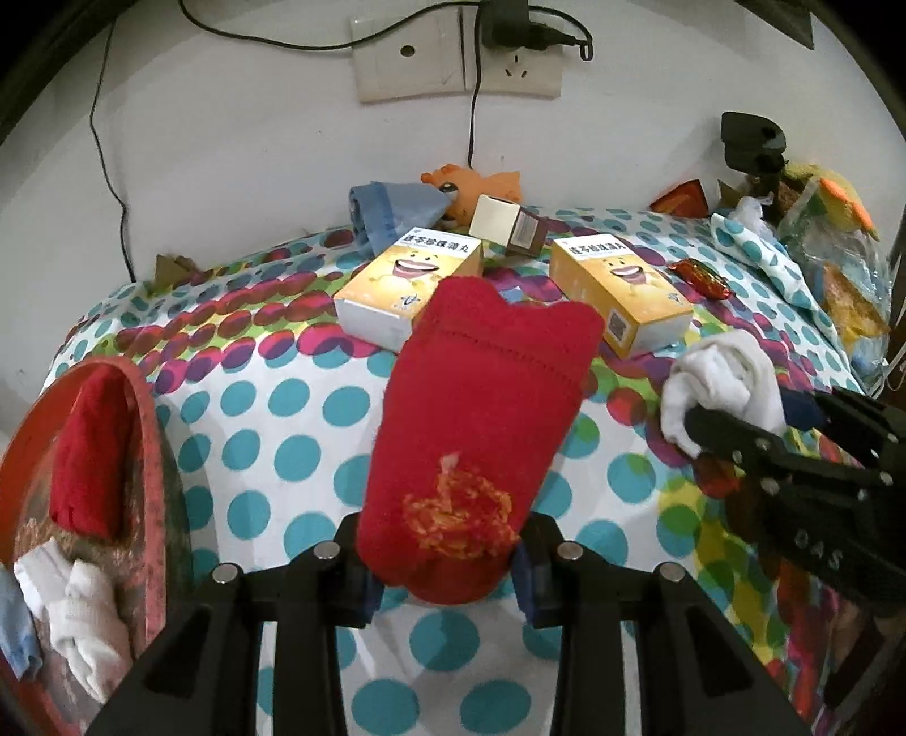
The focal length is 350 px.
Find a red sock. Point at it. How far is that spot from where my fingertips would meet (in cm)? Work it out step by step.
Where the fingertips would meet: at (446, 481), depth: about 13.1 cm
Red sock: at (482, 397), depth: about 8.3 cm
Ahead = object depth - fingertip depth = 8.3 - 13.1 = -4.8 cm
Right of the fingertips: about 0.9 cm
Down from the fingertips: about -3.3 cm
Straight-line distance = sqrt(ahead^2 + right^2 + down^2) = sqrt((-4.8)^2 + 0.9^2 + (-3.3)^2) = 5.9 cm
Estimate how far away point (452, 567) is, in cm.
7.9
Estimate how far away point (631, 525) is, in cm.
12.2
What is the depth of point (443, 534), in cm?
7.5
